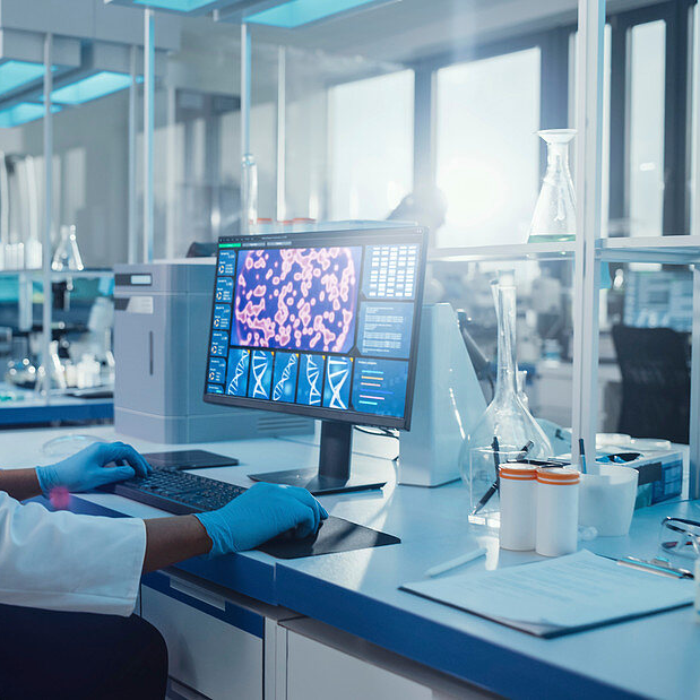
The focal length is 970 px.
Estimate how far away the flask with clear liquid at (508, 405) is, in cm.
152.2
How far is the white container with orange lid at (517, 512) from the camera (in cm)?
124.8
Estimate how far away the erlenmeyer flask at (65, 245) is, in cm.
375.0
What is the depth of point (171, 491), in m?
1.549
